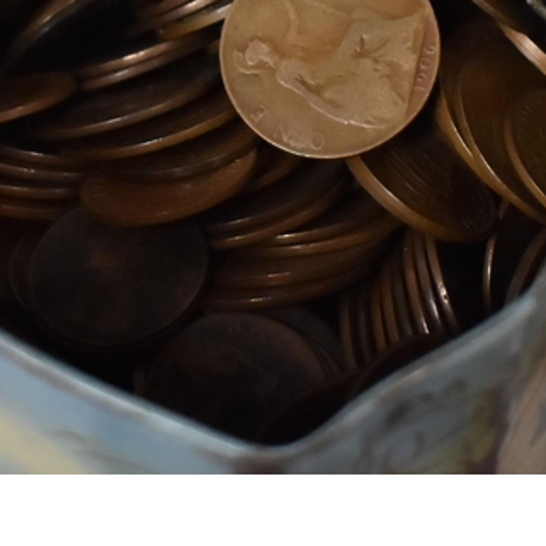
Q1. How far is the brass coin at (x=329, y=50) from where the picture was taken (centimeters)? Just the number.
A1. 25.6

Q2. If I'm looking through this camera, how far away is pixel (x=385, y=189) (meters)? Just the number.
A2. 0.245

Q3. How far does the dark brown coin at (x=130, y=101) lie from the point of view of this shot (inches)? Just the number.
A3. 10.0

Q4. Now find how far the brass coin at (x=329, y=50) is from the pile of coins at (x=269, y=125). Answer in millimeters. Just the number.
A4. 15

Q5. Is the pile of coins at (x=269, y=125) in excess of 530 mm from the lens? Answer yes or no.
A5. No

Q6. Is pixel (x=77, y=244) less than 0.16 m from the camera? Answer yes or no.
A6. No

